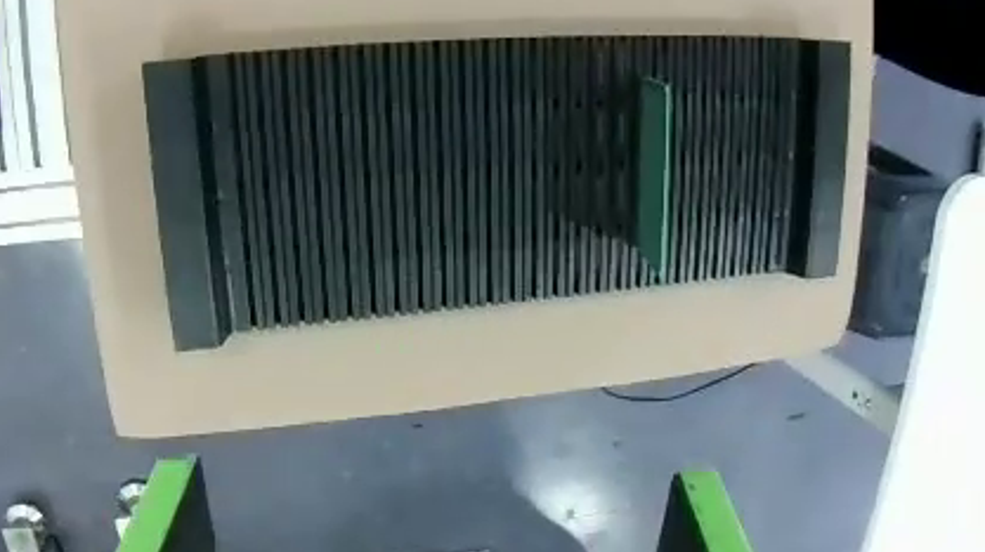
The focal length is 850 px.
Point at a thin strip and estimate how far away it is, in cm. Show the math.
Pixel: (653, 173)
Opposite edges: (652, 267), (656, 78)
Apparent span = sqrt((656 - 652)^2 + (267 - 78)^2) = 189 px
True span ≈ 12.3 cm
Depth = focal length * true span / apparent span = 850 * 12.3 / 189 = 55.3 cm
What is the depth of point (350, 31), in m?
0.522
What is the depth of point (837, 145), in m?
0.567
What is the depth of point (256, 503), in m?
1.631
